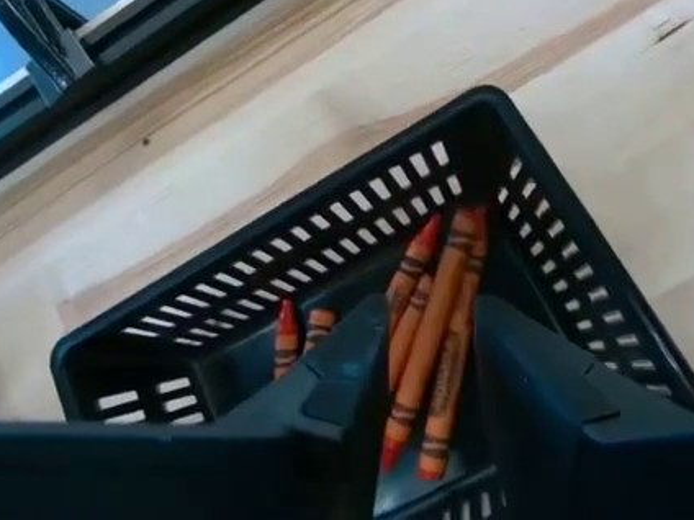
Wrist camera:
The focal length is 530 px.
To reach the black basket at pixel (549, 210), the hand has to go right.
Along the tool axis, the black basket at pixel (549, 210) sits beyond the tool tip by 4.4 cm.
The orange crayon at pixel (437, 358) is located 6.6 cm from the end effector's fingertips.
